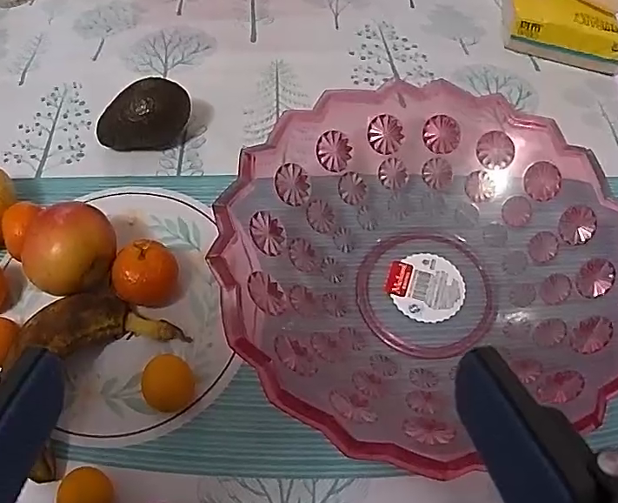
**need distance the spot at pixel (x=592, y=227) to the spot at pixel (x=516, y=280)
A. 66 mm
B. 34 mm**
A.

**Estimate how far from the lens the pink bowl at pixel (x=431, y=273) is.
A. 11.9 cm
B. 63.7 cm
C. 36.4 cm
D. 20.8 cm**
C.

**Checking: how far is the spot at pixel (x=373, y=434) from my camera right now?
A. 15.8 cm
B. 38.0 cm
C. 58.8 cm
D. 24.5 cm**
D.

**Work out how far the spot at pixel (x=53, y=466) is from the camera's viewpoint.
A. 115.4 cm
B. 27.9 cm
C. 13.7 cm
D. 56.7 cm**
B.

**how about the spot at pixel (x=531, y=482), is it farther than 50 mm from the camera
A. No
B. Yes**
B.

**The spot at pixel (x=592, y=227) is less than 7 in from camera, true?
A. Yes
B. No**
B.

